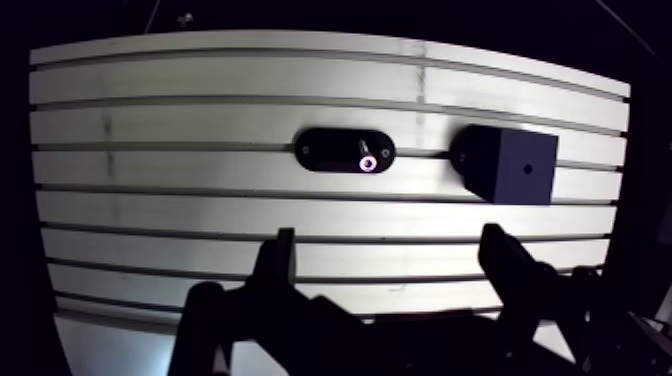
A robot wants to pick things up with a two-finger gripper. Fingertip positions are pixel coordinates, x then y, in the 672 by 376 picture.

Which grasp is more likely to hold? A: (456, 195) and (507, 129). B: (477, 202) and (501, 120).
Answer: B

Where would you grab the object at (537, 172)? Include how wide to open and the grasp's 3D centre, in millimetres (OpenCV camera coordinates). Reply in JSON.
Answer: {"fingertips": [[484, 204], [495, 119]], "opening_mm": 90, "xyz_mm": [175, -31, 371]}

